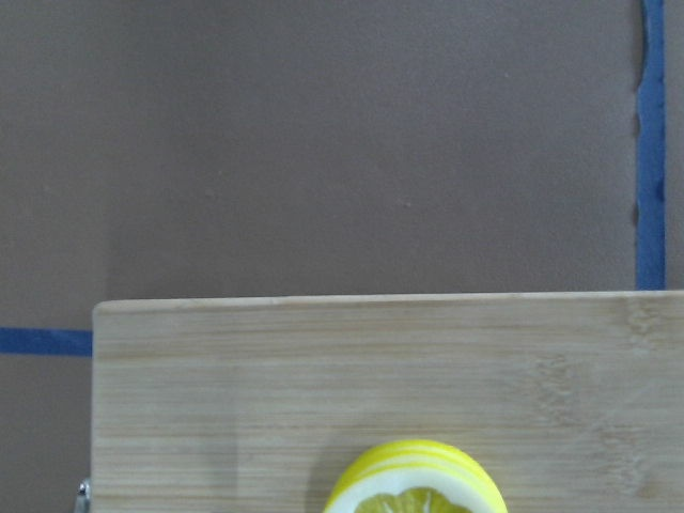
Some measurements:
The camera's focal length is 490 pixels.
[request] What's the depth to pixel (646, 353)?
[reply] 161 mm
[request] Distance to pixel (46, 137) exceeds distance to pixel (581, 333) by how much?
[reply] 36 mm
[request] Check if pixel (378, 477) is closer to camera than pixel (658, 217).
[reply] yes
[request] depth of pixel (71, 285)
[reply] 194 mm
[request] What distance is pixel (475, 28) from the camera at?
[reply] 190 mm
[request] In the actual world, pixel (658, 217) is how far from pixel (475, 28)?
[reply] 98 mm
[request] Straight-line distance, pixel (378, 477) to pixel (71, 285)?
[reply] 138 mm
